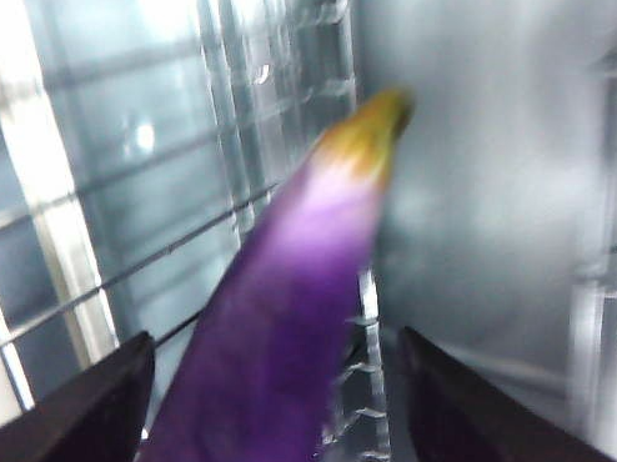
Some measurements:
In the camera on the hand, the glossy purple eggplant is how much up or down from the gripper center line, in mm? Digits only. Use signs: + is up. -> -19
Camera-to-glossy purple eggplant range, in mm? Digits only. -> 123
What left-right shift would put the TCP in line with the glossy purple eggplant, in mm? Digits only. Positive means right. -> -10
